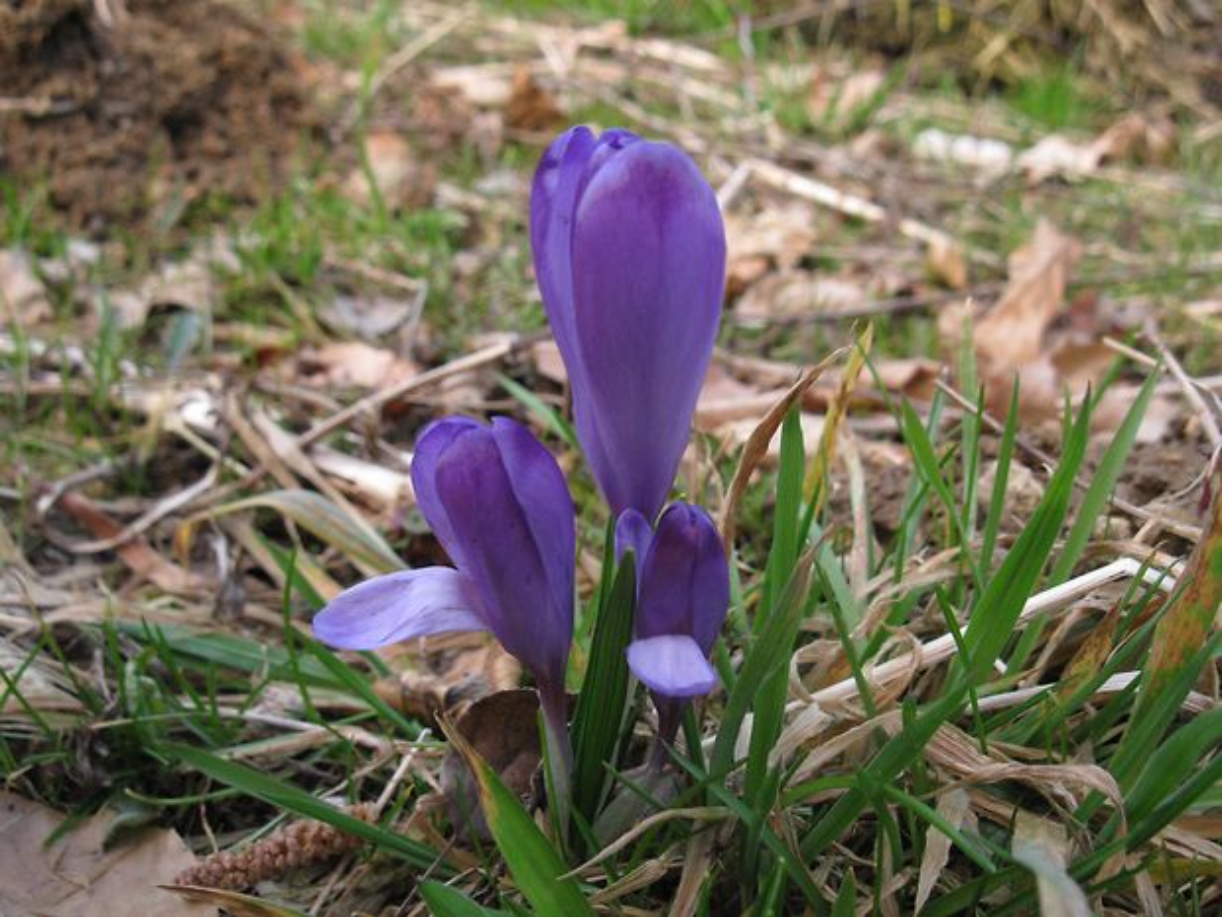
The direct distance between the dry stalk at [274, 854] and the point at [64, 734] works out to 49 mm.
Between the brown dried leaf at [763, 442] and the purple crocus flower at [629, 300], the one closer to the camera is the purple crocus flower.
Comparing the fallen leaf fragment at [1096, 148] with the dead leaf at [1033, 330], the object at greater depth is the fallen leaf fragment.
Of the point at [64, 734] and the point at [444, 324], the more remote from the camera is the point at [444, 324].
In camera coordinates, the dry stalk at [274, 854] has a depth of 273 mm.
Relative to the camera, the point at [353, 766] sits at a depth of 298 mm.
The estimated depth of the point at [1073, 588] from the camera is 263 mm.
